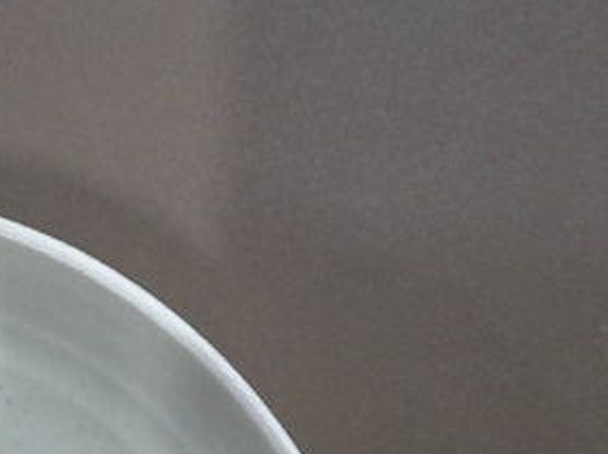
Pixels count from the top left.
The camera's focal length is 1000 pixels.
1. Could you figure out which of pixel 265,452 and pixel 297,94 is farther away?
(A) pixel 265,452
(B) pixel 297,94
(B)
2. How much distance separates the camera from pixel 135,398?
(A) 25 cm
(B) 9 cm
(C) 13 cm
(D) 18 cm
(D)
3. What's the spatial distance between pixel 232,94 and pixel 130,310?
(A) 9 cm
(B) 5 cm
(B)
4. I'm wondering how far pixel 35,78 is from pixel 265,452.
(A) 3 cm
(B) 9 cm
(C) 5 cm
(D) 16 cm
(B)
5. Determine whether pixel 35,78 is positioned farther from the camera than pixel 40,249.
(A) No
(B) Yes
(B)
